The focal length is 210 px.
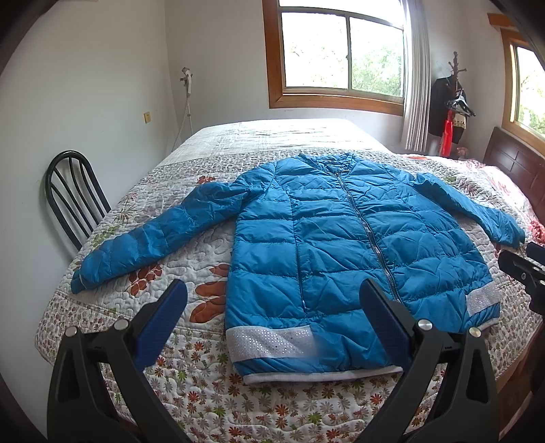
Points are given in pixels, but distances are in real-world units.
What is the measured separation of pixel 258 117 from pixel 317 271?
1929mm

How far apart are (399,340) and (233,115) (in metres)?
2.106

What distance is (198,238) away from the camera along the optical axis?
1.231ft

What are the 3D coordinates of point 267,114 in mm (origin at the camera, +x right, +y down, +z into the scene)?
(-63, -1059, 1833)

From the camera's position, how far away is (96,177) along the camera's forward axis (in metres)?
0.867

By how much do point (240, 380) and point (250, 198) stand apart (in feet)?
1.092

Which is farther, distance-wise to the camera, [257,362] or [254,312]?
[254,312]

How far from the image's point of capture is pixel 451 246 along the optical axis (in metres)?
0.272

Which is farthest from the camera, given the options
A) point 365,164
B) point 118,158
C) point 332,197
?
point 118,158

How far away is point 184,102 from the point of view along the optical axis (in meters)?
1.655

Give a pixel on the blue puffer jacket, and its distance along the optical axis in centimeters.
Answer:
(344,259), 28.1 centimeters

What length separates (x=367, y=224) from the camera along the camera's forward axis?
34.2 cm

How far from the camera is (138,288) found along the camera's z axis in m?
0.288

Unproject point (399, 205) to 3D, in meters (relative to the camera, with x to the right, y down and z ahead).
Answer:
(0.254, -0.037, 0.366)

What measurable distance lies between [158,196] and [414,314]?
2.077 feet

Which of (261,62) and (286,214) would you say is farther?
(261,62)

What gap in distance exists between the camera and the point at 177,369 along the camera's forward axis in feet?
0.616

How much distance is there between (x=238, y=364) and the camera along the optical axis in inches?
6.99

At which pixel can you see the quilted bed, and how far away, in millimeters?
[191, 374], 184 millimeters
